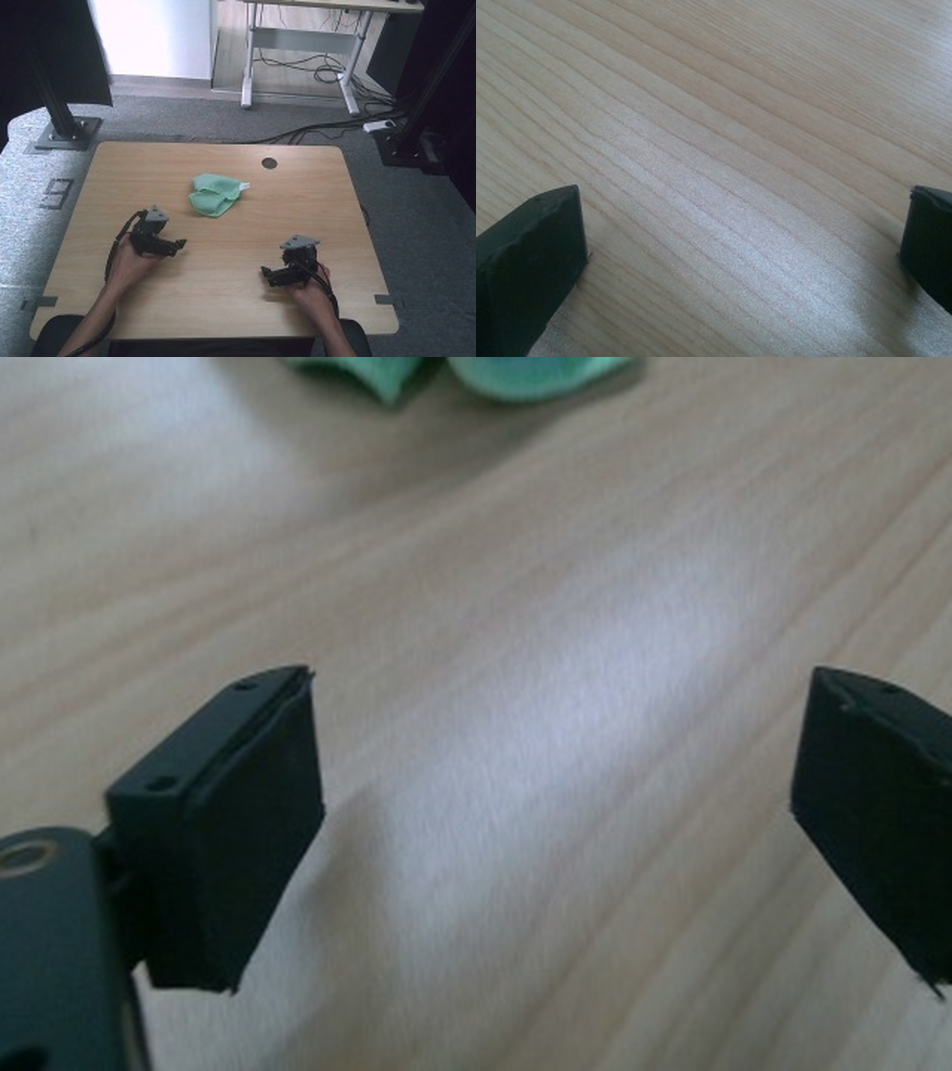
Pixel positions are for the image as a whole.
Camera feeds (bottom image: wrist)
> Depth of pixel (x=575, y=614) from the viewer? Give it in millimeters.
140
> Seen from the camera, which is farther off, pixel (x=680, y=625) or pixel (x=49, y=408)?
pixel (x=49, y=408)
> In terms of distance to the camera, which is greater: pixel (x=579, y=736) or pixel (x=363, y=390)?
pixel (x=363, y=390)
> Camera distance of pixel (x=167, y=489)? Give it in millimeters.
157
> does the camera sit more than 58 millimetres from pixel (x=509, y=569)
Yep
